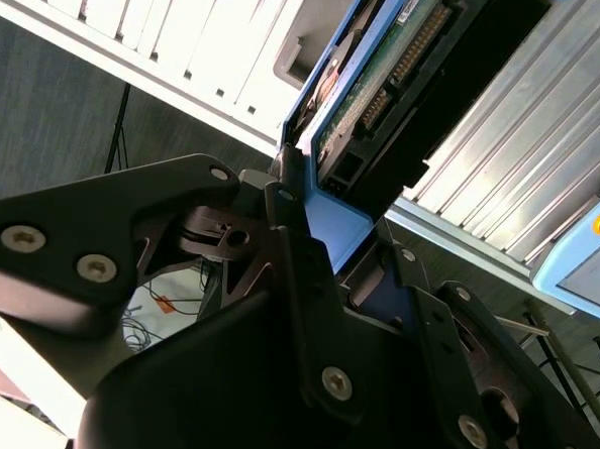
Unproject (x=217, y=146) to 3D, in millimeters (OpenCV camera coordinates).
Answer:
(-274, -260, 1329)

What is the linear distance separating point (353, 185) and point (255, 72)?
354 mm

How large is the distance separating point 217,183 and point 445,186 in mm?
456

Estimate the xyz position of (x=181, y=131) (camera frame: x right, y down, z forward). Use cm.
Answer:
(-39.0, -30.6, 130.6)

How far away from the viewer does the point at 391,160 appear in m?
0.121

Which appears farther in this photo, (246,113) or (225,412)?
(246,113)

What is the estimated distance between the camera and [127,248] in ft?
0.244

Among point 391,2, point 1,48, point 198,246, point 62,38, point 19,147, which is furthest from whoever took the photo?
point 19,147

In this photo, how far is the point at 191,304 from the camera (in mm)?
1553

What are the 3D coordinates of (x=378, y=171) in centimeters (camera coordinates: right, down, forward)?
(2.4, -1.6, 12.3)

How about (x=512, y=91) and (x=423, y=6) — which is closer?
(x=423, y=6)

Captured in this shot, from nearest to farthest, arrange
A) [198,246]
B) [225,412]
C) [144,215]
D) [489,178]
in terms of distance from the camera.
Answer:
[225,412]
[144,215]
[198,246]
[489,178]

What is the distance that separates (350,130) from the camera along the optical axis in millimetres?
123

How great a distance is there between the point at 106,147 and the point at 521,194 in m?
1.277

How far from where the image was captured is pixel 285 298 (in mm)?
80

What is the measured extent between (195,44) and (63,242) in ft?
1.351

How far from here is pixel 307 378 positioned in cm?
6.4

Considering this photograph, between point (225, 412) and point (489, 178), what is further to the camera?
point (489, 178)

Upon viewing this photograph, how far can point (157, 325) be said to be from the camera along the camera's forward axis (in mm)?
1617

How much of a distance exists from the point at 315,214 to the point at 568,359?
167.2 cm

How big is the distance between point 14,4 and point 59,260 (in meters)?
0.486

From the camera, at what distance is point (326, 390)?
0.064 m

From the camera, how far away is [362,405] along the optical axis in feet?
0.215
